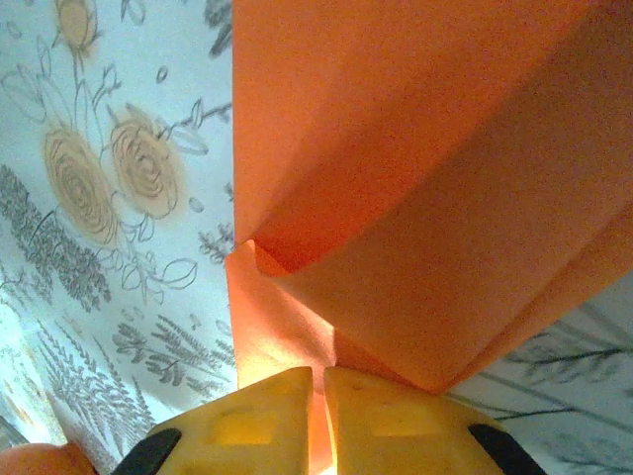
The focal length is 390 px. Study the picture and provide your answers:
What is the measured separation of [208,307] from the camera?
110mm

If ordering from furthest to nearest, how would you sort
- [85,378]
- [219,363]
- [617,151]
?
[85,378] → [219,363] → [617,151]

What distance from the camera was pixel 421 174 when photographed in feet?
0.200

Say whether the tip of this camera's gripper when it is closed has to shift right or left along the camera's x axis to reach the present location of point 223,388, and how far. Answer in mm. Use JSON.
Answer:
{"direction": "left", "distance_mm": 32}

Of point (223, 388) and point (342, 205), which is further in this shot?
point (223, 388)

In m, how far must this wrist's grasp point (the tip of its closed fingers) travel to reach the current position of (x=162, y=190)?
0.064

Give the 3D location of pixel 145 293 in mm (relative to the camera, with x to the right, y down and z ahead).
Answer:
(-58, 19, 129)

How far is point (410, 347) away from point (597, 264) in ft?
0.113

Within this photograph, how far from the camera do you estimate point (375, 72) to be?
59mm

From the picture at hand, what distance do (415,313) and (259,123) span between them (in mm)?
46

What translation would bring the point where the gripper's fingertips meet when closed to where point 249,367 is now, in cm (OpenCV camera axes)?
(-2.0, 0.0, 1.3)

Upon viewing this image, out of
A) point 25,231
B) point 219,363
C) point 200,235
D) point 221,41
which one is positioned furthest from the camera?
point 25,231

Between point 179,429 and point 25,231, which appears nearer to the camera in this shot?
point 179,429

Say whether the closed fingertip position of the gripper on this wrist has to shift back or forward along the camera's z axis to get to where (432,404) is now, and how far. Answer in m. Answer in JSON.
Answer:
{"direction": "back", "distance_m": 0.023}

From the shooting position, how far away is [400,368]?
77mm

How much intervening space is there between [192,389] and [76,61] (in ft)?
0.358

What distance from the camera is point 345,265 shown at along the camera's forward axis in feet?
0.242

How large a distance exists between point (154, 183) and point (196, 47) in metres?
0.040

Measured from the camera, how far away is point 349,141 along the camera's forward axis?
0.065 meters

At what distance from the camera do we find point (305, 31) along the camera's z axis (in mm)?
62

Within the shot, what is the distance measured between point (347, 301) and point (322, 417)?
3.7 cm

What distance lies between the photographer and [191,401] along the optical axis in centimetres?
14.3

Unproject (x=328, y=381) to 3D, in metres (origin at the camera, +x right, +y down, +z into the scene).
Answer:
(0.002, 0.031, 0.083)

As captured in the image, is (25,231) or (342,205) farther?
(25,231)

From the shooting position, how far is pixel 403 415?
68 mm

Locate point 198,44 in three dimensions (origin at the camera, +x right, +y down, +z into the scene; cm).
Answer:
(-2.3, -3.7, 7.4)

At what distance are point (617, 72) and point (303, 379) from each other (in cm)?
7.2
